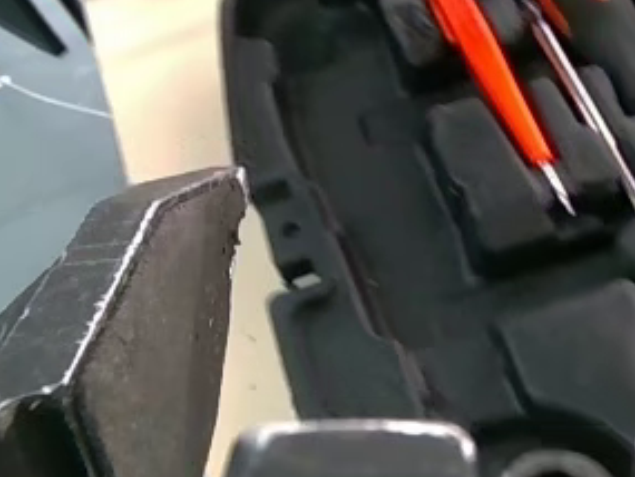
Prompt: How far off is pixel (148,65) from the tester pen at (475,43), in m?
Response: 0.126 m

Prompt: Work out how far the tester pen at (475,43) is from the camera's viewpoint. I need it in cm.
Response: 25.7 cm

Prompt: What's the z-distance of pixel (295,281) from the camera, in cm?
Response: 22.5 cm

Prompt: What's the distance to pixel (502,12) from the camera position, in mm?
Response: 281 mm

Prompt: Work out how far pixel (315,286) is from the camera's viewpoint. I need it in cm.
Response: 21.7 cm

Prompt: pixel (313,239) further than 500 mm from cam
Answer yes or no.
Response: no

